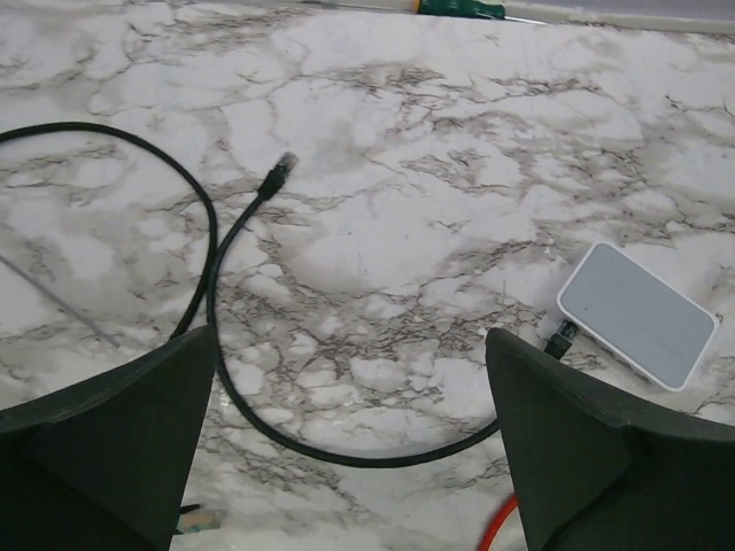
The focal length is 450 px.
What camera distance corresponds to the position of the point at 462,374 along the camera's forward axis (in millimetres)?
320

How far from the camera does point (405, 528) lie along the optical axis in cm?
28.8

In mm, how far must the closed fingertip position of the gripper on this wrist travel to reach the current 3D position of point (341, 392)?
174

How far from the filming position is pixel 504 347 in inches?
5.08

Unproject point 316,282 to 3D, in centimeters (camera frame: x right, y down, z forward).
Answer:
(-4.1, 0.1, 33.7)

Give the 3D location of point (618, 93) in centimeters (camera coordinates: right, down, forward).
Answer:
(22.5, -17.1, 40.6)

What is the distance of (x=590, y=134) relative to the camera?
1.279 ft

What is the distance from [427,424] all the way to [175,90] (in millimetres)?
344

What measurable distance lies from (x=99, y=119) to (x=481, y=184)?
12.73 inches

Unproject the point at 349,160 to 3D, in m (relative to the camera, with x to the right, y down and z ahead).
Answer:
(-0.018, -0.100, 0.371)

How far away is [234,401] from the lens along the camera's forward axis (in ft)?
1.00

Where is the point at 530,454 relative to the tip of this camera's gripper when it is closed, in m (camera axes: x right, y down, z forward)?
(0.045, 0.023, -0.041)

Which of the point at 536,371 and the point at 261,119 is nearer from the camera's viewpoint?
the point at 536,371

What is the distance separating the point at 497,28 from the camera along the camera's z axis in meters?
0.42

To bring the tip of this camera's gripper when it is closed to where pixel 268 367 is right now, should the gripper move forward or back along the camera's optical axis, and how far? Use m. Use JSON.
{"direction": "forward", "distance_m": 0.167}

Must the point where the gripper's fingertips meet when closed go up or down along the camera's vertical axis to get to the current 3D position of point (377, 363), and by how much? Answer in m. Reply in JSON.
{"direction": "down", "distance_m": 0.040}

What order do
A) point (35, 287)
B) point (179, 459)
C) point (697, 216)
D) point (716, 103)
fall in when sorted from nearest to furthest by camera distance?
point (179, 459)
point (35, 287)
point (697, 216)
point (716, 103)

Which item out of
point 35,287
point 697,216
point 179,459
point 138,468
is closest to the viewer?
point 138,468

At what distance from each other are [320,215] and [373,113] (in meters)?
0.11

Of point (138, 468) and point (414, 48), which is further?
point (414, 48)

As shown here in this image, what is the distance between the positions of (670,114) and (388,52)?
0.26 metres

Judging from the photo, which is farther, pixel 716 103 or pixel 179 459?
pixel 716 103

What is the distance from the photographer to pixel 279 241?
34.6 cm

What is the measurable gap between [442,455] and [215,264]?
211 millimetres

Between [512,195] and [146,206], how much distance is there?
292 millimetres

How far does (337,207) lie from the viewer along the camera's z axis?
0.36 meters

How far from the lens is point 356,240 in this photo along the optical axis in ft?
1.15
